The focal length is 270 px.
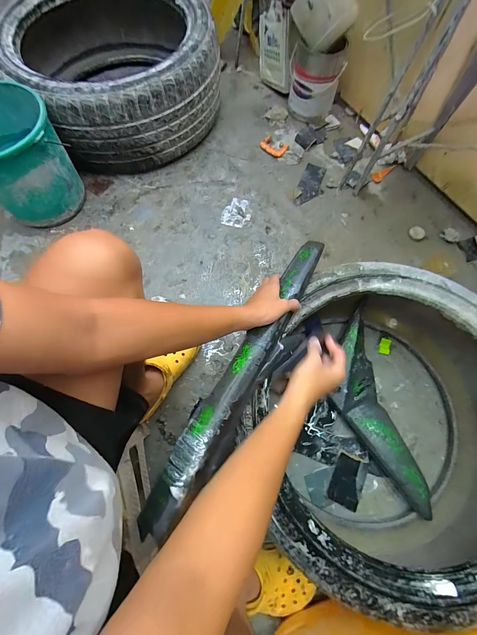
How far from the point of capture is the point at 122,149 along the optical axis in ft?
2.678

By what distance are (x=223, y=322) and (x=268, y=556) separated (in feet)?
1.685

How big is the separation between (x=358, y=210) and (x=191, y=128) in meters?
0.593

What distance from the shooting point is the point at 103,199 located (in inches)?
34.49

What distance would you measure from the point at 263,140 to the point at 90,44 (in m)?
0.839

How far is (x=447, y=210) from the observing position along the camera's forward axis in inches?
34.77

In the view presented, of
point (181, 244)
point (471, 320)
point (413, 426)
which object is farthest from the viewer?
point (181, 244)

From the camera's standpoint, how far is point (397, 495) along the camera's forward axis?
0.615m

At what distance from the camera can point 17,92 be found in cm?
67.3

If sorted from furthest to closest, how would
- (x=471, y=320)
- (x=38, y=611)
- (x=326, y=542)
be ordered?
(x=471, y=320) → (x=326, y=542) → (x=38, y=611)

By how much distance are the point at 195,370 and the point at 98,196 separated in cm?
65.5

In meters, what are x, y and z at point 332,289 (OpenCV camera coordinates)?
(0.188, -0.055, 0.543)

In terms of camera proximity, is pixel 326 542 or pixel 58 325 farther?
pixel 326 542

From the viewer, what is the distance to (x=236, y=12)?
1.076 m

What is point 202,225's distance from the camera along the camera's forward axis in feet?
2.805

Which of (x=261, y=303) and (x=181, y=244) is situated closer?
(x=261, y=303)

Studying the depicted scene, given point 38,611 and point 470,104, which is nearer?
point 38,611

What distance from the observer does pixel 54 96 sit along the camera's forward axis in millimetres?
676

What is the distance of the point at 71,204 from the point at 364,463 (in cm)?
107.0

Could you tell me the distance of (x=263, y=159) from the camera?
95.9cm

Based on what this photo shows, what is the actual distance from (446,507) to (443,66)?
109.2 centimetres

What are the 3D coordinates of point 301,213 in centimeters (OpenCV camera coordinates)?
(20.4, -33.9, 88.0)

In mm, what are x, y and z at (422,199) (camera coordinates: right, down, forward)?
(615, -395, 907)
